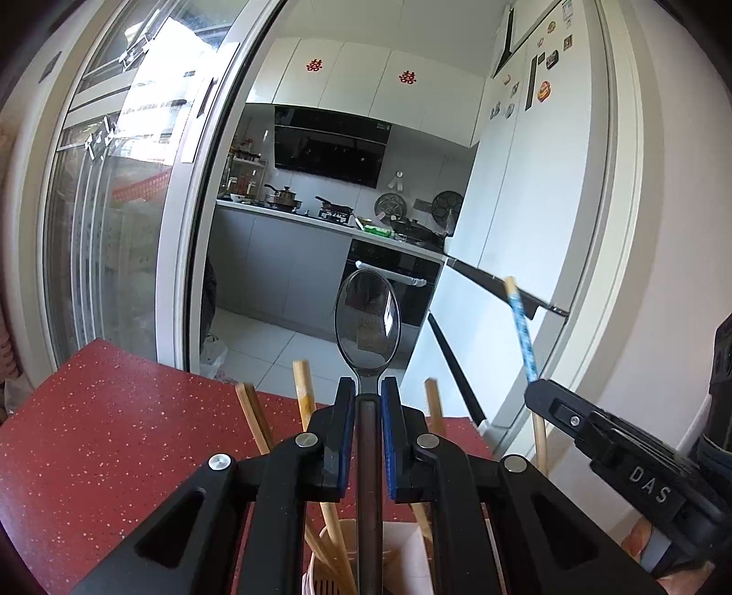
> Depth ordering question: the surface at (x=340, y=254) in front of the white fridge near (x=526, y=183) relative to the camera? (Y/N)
N
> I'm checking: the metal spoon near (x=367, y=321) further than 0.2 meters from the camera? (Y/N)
N
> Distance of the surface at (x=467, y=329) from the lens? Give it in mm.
842 millimeters or so.
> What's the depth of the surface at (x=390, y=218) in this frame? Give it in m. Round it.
About 2.20 meters.
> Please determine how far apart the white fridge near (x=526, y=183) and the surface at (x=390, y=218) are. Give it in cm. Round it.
It comes to 166 centimeters.
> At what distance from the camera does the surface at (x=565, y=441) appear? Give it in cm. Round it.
It's about 37 centimeters away.
